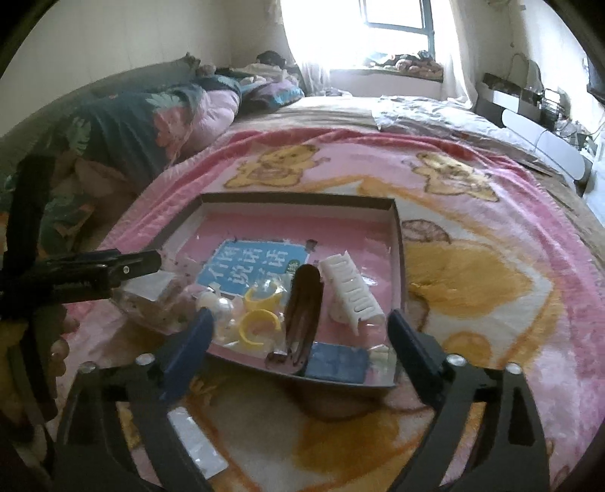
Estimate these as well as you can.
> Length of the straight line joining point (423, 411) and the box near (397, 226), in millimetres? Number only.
192
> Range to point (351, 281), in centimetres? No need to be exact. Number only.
18
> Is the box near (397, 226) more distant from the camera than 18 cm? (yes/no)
yes
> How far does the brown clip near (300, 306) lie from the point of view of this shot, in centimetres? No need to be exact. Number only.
20
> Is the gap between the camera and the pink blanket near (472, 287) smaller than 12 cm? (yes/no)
no
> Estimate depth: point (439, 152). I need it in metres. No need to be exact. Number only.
0.47
